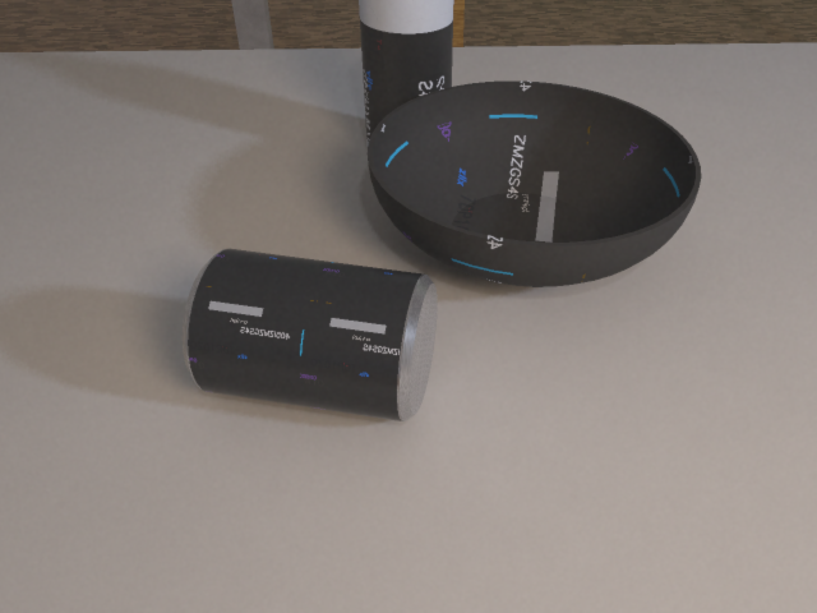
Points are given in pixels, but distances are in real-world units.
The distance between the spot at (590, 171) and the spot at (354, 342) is 27.6cm.
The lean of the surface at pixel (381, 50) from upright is 0 deg.
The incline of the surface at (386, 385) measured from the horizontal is 76 deg.
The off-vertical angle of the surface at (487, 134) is 38 deg.
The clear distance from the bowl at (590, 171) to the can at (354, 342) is 2.9cm.
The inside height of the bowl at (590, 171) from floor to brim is 6.3cm.
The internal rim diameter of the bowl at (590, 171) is 20.2cm.
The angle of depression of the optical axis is 40 deg.
